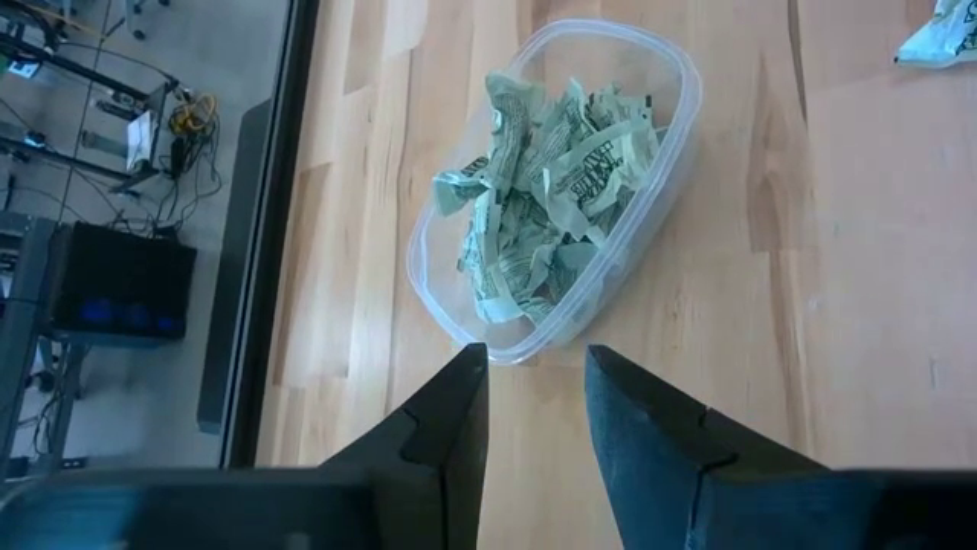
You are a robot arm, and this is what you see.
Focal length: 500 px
**In this picture, the crumpled sachets at [568, 184] are left of the gripper or right?**
right

**find the forward offset of the crumpled sachets at [568, 184] from the fingertips along the gripper's axis
Give it in centimeters.**
10.8

**Does the hand have to go higher or lower in its camera image to point at the crumpled sachets at [568, 184]?**
up

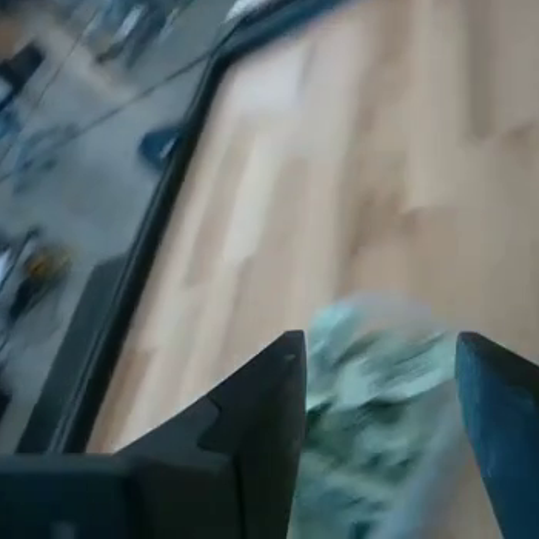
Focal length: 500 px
**find the forward offset of the tub at [371, 378] from the fingertips along the gripper's axis
Give it in centimeters.**
9.0

**Does the hand have to go higher or lower in its camera image to point at the tub at [371, 378]?**
down

